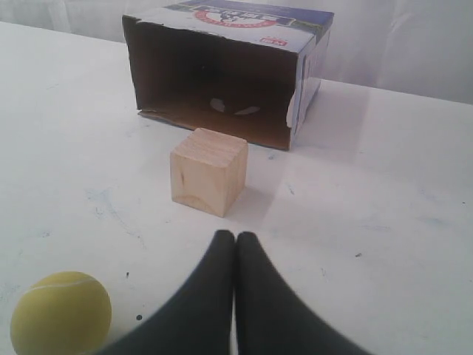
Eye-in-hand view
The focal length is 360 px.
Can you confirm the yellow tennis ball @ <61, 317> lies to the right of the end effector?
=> nope
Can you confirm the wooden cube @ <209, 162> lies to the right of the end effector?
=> nope
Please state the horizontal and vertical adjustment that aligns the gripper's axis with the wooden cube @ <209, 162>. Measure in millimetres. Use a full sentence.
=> Aligning the claw with the wooden cube @ <209, 162> in the tool frame takes 21 mm to the left and 46 mm down.
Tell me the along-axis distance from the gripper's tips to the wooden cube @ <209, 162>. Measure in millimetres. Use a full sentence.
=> In the gripper's forward direction, the gap from the tips to the wooden cube @ <209, 162> measures 215 mm.
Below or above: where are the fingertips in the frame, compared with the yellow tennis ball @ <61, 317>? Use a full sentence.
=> In the frame, the fingertips are above the yellow tennis ball @ <61, 317>.
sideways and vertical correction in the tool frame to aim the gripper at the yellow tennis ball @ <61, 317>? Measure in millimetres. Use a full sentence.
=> The in-plane displacement from the gripper axis to the yellow tennis ball @ <61, 317> amounts to 100 mm to the left and 88 mm down.
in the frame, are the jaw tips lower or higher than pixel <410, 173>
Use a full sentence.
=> In the frame, the jaw tips appear lower than pixel <410, 173>.
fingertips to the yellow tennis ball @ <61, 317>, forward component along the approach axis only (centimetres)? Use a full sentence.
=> The along-axis distance from the fingertips to the yellow tennis ball @ <61, 317> works out to 6.9 cm.
